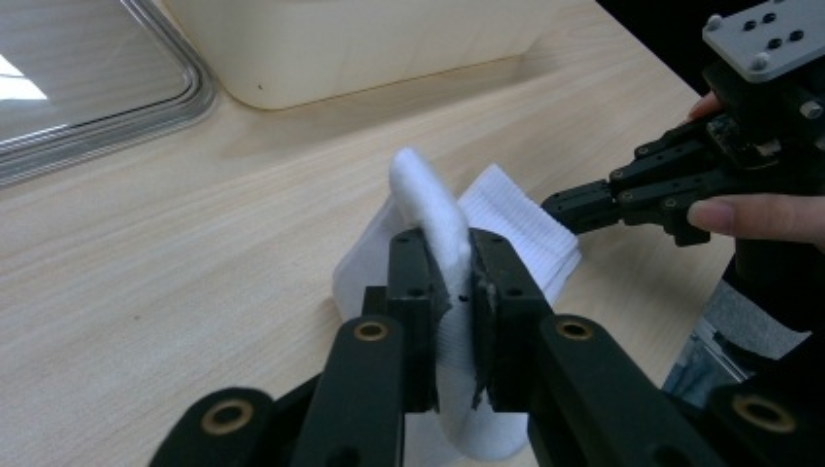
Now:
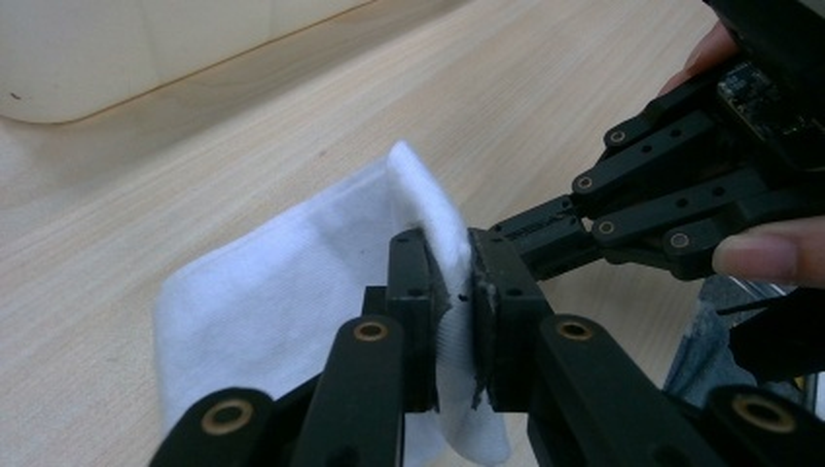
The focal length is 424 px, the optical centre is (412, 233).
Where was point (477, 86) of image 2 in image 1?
[539, 138]
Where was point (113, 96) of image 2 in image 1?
[304, 98]
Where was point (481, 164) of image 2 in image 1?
[540, 192]
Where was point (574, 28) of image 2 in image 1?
[612, 109]
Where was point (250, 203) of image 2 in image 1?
[382, 185]
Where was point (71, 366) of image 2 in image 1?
[270, 262]
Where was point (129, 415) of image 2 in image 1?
[305, 301]
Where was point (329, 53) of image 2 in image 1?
[437, 96]
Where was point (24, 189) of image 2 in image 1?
[245, 147]
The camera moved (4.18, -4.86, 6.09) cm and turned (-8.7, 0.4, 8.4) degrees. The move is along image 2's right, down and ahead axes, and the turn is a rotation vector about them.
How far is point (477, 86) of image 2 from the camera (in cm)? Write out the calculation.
Match in image 1: (539, 138)
Lens distortion: small
Without the rotation = (539, 138) rotated by (8.7, -0.4, -8.4) degrees = (521, 49)
Disparity in x = 521 − 477 = 44 px
Pixels from centre = 521 − 412 = 109 px
Depth = (focal length × move right − pixels from centre × move ahead) ÷ disparity = (424 × 4.18 − 109 × 6.09) ÷ 44 = (1772.32 − 663.81) ÷ 44 = 1108.51 ÷ 44 = 25.2 cm
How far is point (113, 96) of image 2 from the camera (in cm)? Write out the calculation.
Match in image 1: (304, 98)
Lens distortion: small
Without the rotation = (304, 98) rotated by (8.7, -0.4, -8.4) degrees = (270, 42)
Disparity in x = 270 − 113 = 157 px
Pixels from centre = 270 − 412 = -142 px
Depth = (focal length × move right − pixels from centre × move ahead) ÷ disparity = (424 × 4.18 − (-142) × 6.09) ÷ 157 = (1772.32 − (-864.78)) ÷ 157 = 2637.1 ÷ 157 = 16.8 cm
